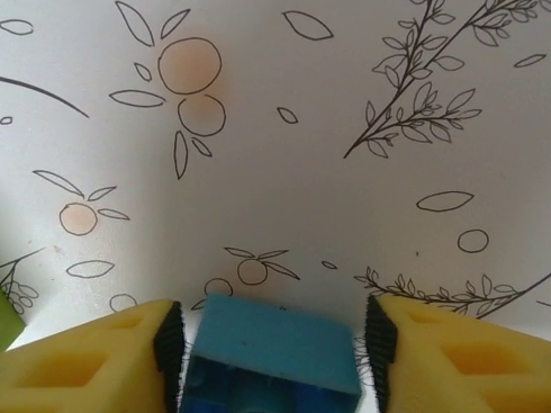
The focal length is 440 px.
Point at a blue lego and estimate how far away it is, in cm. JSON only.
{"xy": [264, 364], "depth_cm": 8.1}
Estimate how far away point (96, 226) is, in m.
0.097
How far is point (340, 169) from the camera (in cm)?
9.0
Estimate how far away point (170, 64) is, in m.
0.087
